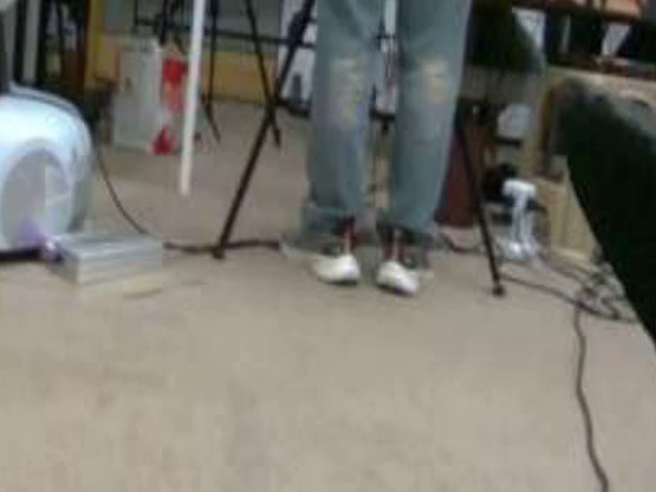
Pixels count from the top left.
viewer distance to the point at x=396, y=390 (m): 1.31
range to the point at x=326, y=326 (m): 1.48
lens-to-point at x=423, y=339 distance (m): 1.53
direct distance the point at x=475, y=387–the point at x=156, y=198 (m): 0.95
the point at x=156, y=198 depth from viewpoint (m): 2.02
